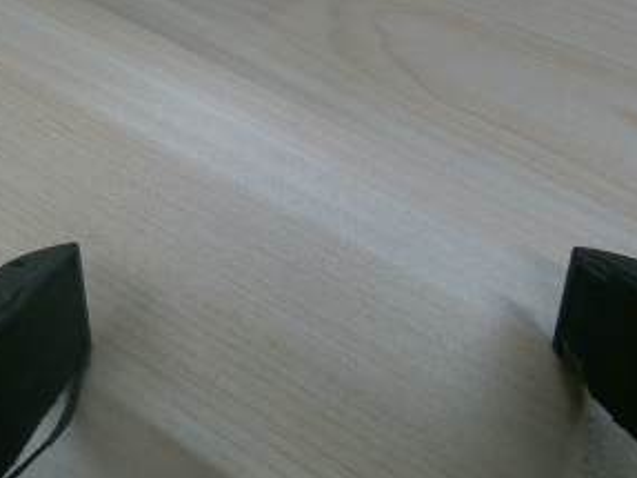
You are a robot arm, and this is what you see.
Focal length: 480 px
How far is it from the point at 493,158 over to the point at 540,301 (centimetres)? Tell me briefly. Straight-line distance, the point at 493,158 to the point at 540,301: 3.6 cm.
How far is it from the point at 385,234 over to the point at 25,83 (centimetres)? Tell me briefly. Straight-line distance, the point at 385,234 to the point at 25,83: 10.2 cm.
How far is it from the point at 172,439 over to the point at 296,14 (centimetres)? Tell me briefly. Straight-line distance, the point at 172,439 to the point at 296,14: 11.7 cm.
